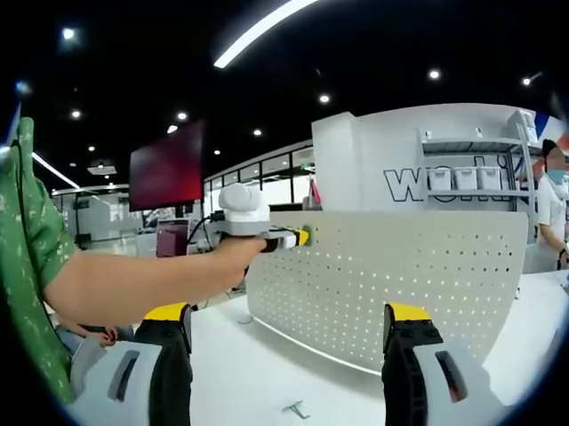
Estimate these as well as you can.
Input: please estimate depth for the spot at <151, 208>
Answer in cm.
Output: 75.6 centimeters
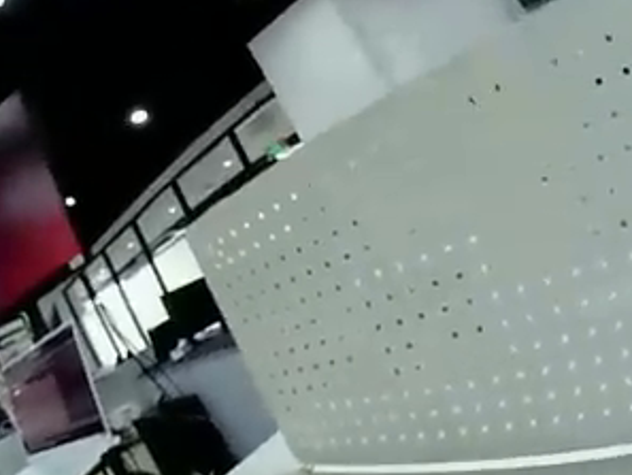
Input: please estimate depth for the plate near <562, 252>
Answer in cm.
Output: 32.2 centimeters
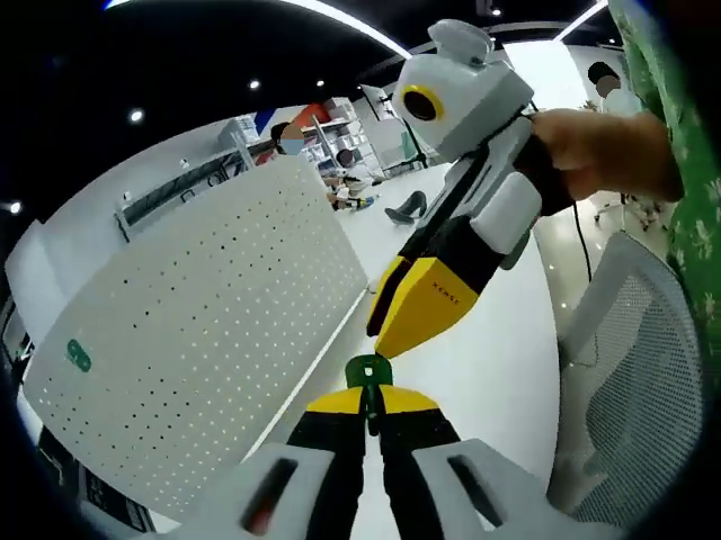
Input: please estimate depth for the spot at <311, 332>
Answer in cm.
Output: 44.2 centimeters
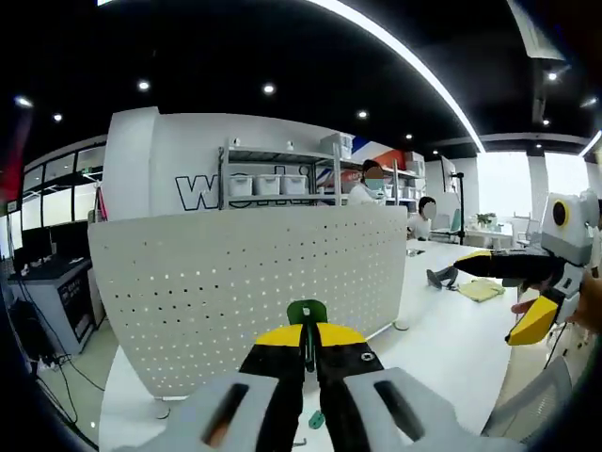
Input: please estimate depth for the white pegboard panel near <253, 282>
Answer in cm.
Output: 30.8 centimeters
